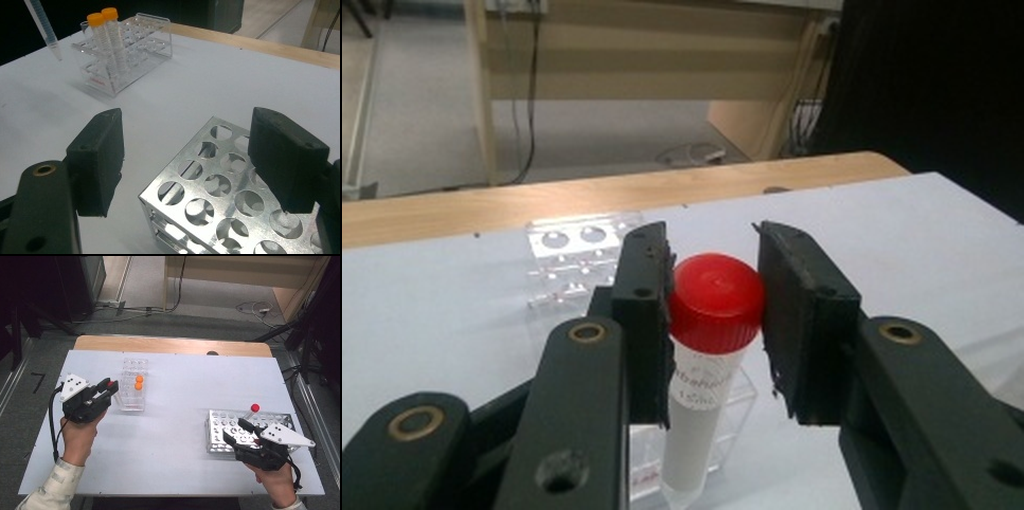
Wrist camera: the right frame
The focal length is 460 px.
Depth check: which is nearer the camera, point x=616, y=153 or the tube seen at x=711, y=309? The tube seen at x=711, y=309
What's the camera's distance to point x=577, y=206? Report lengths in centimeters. Approx. 47.3 centimeters
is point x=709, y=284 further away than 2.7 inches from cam Yep
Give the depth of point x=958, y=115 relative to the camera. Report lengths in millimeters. Approx. 1222 millimeters
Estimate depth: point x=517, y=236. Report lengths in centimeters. Approx. 39.1 centimeters
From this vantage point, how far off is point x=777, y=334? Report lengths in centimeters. Approx. 8.9 centimeters
